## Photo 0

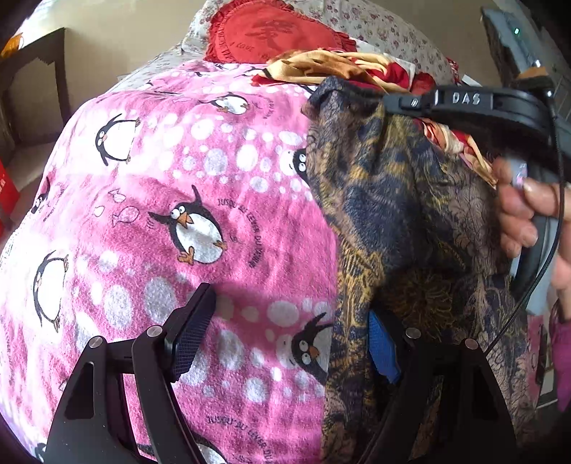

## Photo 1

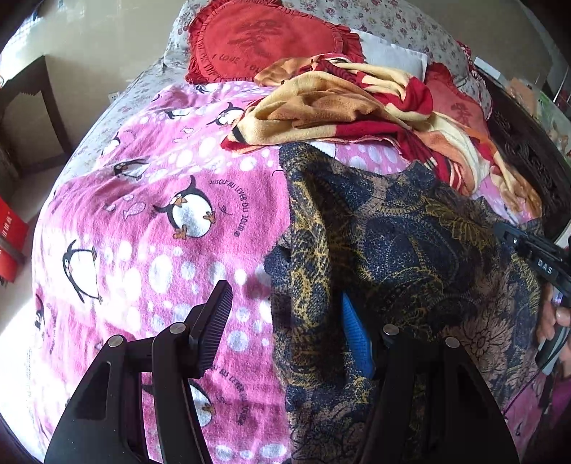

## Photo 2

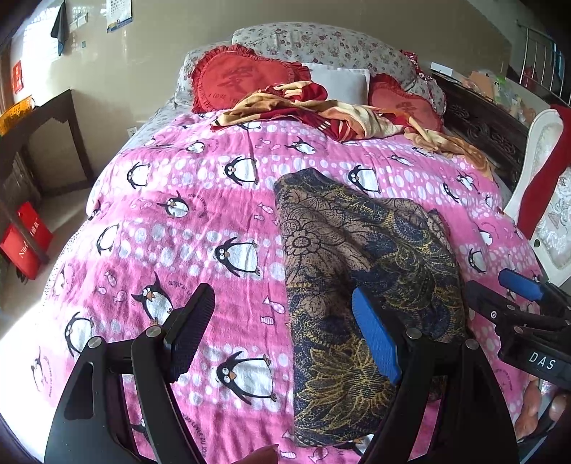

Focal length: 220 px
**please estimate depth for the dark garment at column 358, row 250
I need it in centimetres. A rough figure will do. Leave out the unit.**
21

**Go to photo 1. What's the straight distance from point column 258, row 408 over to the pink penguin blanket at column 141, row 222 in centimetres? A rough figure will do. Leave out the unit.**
15

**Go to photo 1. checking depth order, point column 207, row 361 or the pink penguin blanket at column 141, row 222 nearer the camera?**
point column 207, row 361

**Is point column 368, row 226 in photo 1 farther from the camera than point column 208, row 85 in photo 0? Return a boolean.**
false

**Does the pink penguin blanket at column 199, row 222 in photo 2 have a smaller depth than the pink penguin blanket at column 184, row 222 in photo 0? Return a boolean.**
false

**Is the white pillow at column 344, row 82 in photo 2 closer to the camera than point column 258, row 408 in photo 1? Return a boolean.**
false

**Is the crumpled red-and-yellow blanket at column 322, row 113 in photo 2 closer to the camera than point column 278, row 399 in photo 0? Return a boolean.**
false

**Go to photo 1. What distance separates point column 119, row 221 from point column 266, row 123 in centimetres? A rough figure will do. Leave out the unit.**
14

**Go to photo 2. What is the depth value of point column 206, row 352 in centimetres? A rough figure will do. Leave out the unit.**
17

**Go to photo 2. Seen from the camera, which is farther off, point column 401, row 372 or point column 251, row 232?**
point column 251, row 232

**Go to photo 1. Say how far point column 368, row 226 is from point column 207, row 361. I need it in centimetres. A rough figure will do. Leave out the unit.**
11

